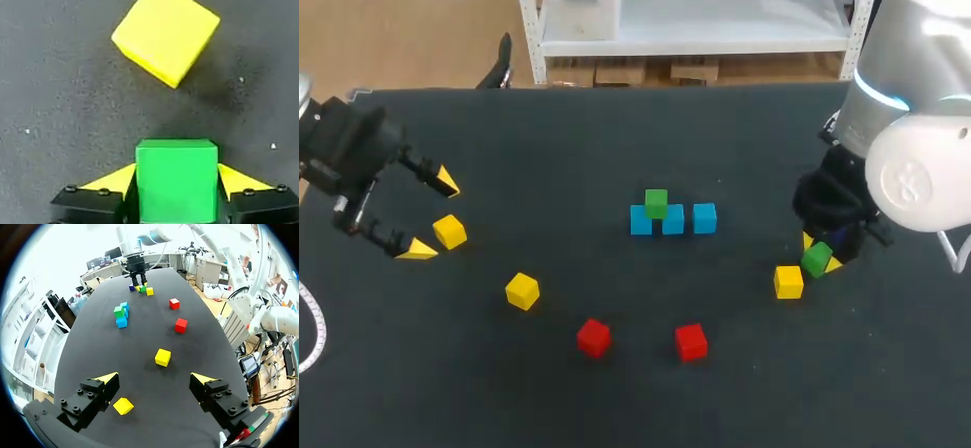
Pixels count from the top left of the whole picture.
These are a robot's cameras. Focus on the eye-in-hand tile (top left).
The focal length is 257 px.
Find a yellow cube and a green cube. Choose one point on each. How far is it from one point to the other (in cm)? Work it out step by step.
Yellow cube: at (167, 32), depth ≈ 9.1 cm
Green cube: at (177, 179), depth ≈ 8.6 cm
Gap across the image ≈ 5.3 cm
Depth gap = 9.1 − 8.6 = 0.5 cm
Total distance = √(gap across the image² + depth gap²) = √(5.3² + 0.5²) = 5.3 cm
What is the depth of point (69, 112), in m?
0.12
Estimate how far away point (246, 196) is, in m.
0.07
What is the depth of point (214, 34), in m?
0.12
